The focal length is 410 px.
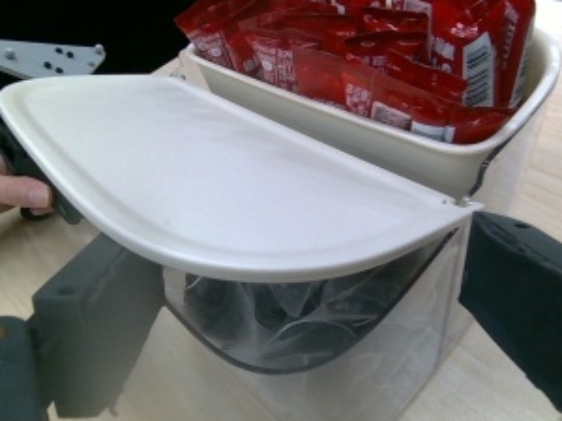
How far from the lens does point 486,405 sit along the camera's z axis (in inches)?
7.46

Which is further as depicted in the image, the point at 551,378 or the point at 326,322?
the point at 326,322

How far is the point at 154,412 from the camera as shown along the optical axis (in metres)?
0.223

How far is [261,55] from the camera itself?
0.534ft

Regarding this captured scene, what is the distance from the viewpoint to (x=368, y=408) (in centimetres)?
16.0

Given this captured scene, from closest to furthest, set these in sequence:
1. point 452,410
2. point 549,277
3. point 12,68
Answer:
point 549,277 < point 452,410 < point 12,68

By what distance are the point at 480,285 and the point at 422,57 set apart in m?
0.083

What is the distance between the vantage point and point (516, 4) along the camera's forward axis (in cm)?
12.7

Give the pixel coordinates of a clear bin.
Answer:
(311, 350)

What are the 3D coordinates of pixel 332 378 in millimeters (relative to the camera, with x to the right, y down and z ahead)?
(16, 54, 130)

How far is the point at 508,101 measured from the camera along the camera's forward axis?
145mm

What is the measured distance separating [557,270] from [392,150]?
6.8 centimetres

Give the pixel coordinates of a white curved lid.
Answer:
[208, 182]

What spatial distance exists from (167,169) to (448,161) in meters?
0.083

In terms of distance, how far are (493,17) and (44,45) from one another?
273 millimetres

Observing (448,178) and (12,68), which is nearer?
(448,178)

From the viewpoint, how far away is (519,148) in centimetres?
12.8

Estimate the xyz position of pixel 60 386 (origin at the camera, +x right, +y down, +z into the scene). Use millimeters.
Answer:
(-37, 30, 67)

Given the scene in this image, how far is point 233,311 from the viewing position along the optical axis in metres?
0.157
